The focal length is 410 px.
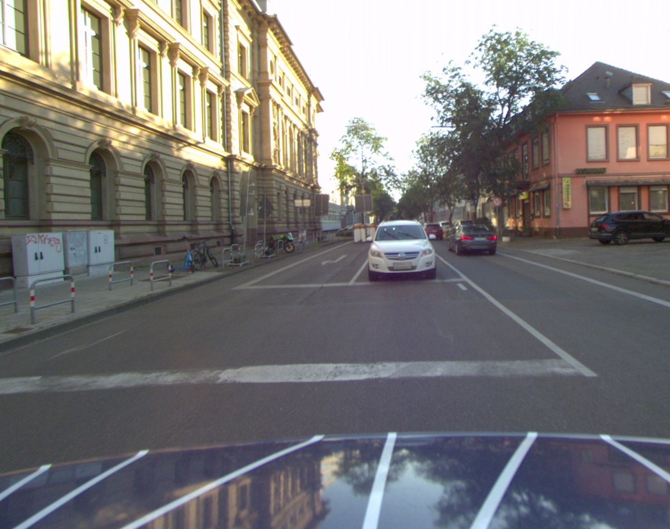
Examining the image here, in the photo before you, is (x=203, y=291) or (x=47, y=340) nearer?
(x=47, y=340)

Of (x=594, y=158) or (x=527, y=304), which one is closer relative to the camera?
(x=527, y=304)

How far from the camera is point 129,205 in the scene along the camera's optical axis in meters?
16.8

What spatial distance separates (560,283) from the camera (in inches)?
400

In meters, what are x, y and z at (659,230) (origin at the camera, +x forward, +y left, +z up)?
(17.94, -15.76, 1.57)

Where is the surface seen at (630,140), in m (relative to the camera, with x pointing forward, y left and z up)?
(23.94, -19.34, 8.00)

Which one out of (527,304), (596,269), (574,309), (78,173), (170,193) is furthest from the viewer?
(170,193)

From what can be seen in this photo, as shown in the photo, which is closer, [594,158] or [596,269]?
[596,269]

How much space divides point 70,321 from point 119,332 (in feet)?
3.79

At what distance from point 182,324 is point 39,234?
314 inches

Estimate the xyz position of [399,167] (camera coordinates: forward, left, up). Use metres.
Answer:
(47.45, -7.94, 11.48)

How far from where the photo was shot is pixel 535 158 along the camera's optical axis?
92.7 ft

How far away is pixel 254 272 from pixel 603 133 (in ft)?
77.5

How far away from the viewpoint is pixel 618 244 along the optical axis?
60.0 feet

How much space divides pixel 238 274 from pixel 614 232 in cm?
1719

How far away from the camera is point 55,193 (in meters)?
13.5

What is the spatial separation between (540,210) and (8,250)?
28.0m

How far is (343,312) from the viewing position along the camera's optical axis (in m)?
8.16

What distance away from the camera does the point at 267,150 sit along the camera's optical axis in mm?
30281

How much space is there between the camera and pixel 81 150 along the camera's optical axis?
47.2 ft

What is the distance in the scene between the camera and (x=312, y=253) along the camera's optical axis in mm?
25319

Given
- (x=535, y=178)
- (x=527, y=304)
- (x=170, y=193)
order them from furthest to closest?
(x=535, y=178)
(x=170, y=193)
(x=527, y=304)

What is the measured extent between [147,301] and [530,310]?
8326 mm
